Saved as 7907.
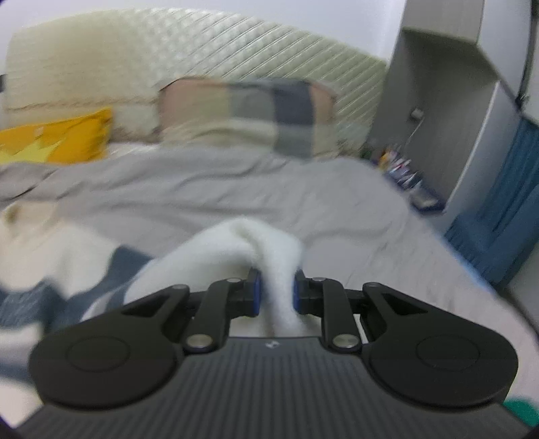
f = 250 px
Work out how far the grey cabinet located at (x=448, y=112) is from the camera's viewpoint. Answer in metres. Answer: 1.116 m
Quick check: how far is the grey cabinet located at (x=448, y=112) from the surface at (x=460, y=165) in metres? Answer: 0.320 m
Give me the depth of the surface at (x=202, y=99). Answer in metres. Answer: 0.764 m
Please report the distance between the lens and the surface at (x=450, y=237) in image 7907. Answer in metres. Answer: 1.374 m
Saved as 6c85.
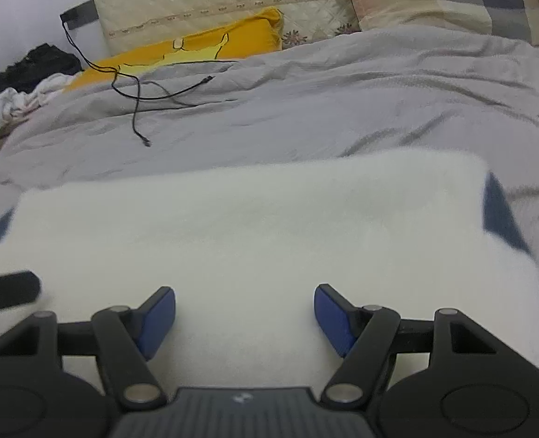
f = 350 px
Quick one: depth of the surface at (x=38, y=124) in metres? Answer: 0.670 m
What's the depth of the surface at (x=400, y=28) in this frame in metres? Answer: 0.671 m
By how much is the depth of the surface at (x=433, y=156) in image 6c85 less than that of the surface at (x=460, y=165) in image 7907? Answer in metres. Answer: 0.837 m
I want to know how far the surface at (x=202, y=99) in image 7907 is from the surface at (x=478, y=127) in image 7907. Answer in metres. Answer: 1.362 m
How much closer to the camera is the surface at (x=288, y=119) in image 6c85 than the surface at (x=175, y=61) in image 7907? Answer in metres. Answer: 0.237 m
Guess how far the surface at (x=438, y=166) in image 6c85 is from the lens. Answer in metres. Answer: 0.258 m
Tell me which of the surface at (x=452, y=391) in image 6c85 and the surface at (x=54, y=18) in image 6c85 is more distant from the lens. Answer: the surface at (x=54, y=18) in image 6c85
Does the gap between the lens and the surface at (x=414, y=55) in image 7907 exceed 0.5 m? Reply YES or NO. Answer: YES
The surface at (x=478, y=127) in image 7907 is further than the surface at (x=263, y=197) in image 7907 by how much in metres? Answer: 0.324 m
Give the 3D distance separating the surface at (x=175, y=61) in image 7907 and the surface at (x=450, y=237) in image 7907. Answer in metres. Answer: 1.829 m
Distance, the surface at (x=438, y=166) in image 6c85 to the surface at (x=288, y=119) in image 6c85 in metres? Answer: 0.314 m
